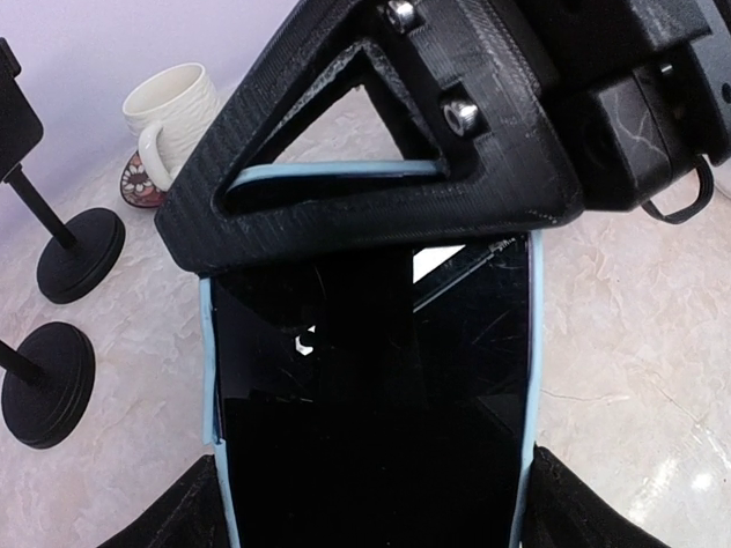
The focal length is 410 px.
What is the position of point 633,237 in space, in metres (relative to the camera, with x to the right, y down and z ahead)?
(0.213, -0.029, 0.276)

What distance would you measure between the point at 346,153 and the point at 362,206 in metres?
0.320

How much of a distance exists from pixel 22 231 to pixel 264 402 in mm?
538

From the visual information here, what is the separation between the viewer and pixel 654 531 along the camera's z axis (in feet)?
0.519

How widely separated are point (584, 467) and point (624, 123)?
212 mm

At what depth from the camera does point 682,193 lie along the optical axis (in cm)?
29.5

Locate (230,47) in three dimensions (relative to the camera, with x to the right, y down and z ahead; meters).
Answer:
(-0.187, -0.313, 0.486)

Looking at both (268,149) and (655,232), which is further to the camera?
(655,232)

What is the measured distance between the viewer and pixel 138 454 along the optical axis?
22.7cm

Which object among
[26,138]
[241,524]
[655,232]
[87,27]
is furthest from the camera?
[87,27]

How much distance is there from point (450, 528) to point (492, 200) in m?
0.072

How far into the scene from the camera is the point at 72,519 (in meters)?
0.198

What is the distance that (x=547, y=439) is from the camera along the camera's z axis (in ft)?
0.670

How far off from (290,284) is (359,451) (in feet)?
0.132

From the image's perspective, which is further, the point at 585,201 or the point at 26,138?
the point at 26,138

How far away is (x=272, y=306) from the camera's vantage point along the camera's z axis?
0.090 m

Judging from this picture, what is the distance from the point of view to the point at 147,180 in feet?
1.267

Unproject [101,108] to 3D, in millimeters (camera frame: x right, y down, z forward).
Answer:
(-338, -212, 416)

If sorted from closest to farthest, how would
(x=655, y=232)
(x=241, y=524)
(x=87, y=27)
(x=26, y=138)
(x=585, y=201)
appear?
(x=585, y=201)
(x=241, y=524)
(x=26, y=138)
(x=655, y=232)
(x=87, y=27)

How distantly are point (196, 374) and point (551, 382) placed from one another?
0.231 meters

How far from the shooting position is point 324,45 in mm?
64

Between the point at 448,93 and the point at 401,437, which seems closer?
the point at 448,93

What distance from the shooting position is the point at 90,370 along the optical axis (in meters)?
0.263
